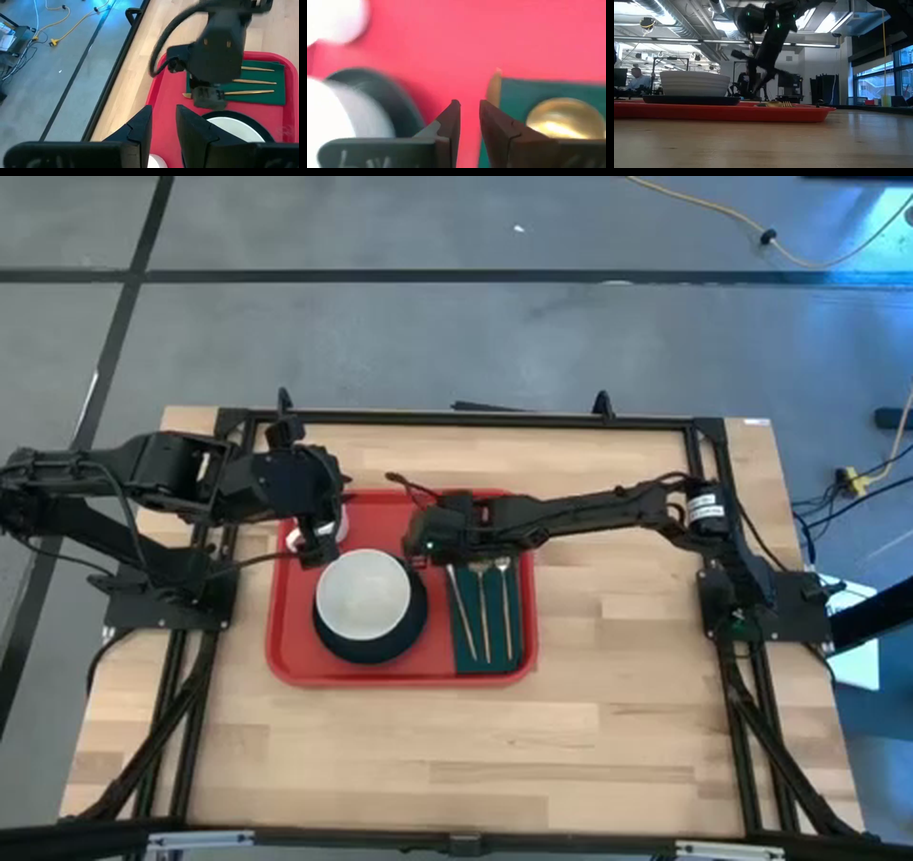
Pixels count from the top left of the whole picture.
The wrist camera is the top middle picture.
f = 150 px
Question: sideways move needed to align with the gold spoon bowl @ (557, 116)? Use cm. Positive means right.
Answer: 7.6

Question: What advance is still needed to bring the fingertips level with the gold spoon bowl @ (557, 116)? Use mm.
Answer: 16

